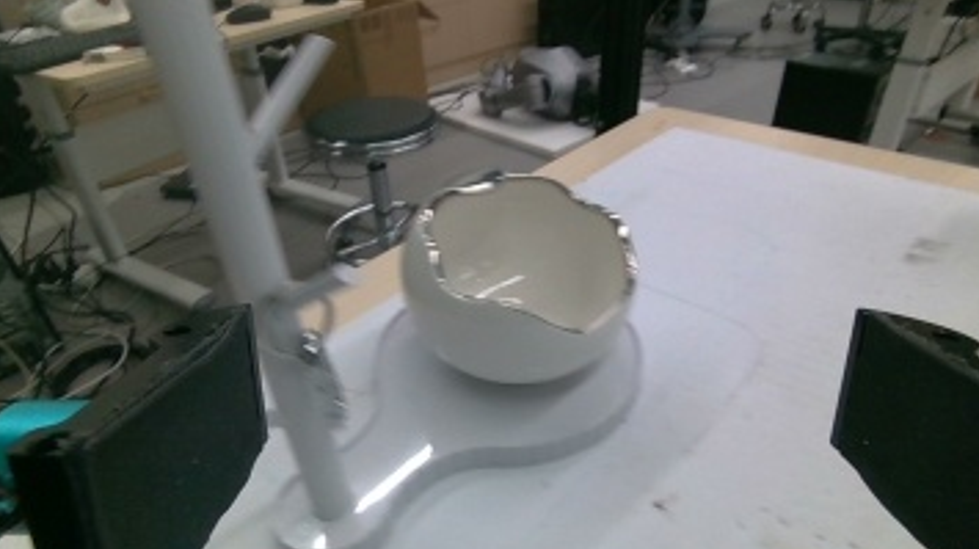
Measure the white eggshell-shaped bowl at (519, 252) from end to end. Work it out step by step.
Real size: about 12.9 cm
Edge pixels: (404, 280), (635, 280)
Size in pixels = 635 - 404 = 231 px
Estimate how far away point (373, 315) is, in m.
0.43
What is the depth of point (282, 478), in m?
0.32
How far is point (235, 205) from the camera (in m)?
0.19
